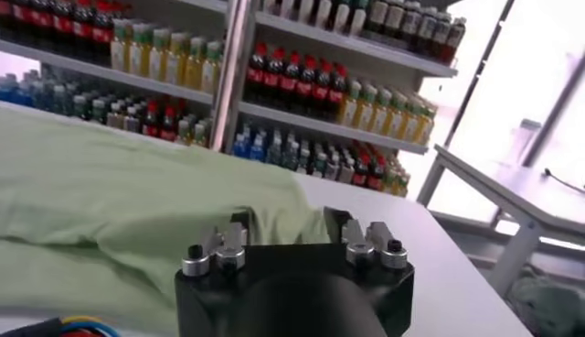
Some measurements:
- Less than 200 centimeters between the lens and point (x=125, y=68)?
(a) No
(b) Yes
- (b) Yes
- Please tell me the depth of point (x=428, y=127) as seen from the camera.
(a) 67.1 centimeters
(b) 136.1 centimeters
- (b) 136.1 centimeters
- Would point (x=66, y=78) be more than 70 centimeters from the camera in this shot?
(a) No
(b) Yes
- (b) Yes
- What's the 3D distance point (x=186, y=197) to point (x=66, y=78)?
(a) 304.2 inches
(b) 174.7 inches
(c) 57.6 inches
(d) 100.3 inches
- (c) 57.6 inches
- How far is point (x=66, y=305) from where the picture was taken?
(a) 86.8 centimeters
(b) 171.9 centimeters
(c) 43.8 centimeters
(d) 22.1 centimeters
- (d) 22.1 centimeters
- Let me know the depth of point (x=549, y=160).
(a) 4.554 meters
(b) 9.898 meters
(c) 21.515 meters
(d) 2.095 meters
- (d) 2.095 meters
